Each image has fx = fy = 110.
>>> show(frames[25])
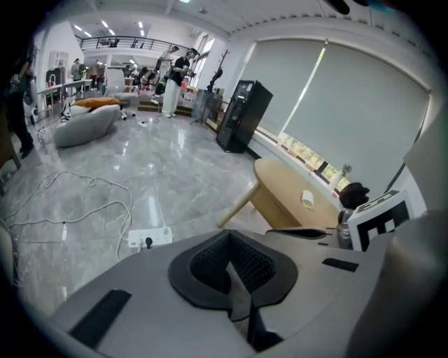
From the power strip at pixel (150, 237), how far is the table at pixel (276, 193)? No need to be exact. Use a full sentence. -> In the real scene, the power strip at pixel (150, 237) and the table at pixel (276, 193) are separated by 58 cm, point to point.
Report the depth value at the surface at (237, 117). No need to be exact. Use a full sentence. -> The distance between the lens and the surface at (237, 117) is 132 cm.
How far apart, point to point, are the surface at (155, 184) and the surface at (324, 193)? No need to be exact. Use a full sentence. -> The 3D distance between the surface at (155, 184) and the surface at (324, 193) comes to 174 cm.
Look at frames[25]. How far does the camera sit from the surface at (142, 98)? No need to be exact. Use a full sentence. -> Looking through the camera, the surface at (142, 98) is about 204 cm away.
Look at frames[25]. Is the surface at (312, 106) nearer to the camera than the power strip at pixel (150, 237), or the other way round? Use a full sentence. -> Measured from the camera, the closer of the power strip at pixel (150, 237) and the surface at (312, 106) is the power strip at pixel (150, 237).
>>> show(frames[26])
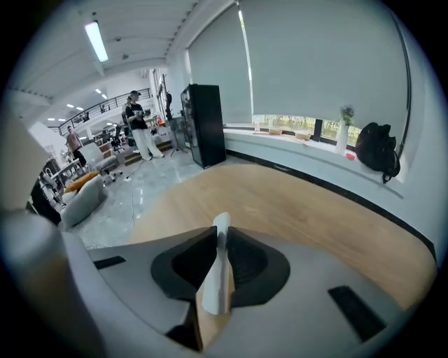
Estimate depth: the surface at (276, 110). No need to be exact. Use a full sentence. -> Seen from the camera, the surface at (276, 110) lies at a depth of 103 cm.
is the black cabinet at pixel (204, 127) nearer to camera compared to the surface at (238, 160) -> yes
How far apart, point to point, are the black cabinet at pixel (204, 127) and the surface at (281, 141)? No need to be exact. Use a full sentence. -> A straight line from the black cabinet at pixel (204, 127) to the surface at (281, 141) would be 90 cm long.
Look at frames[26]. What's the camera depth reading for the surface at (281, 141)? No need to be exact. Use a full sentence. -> Measured from the camera, the surface at (281, 141) is 98 cm away.
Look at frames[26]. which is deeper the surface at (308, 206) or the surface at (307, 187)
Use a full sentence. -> Ranking the surface at (308, 206) and the surface at (307, 187) by depth, the farther comes out as the surface at (307, 187).
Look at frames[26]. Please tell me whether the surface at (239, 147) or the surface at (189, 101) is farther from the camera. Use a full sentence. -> Of the surface at (239, 147) and the surface at (189, 101), the more remote from the camera is the surface at (239, 147).
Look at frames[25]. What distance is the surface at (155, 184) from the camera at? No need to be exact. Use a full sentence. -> The range from the camera to the surface at (155, 184) is 68 cm.
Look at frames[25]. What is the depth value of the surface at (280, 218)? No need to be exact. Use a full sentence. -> Relative to the camera, the surface at (280, 218) sits at a depth of 33 cm.
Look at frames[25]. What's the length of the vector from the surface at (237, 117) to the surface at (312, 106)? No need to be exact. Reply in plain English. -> Straight-line distance, the surface at (237, 117) to the surface at (312, 106): 114 cm.
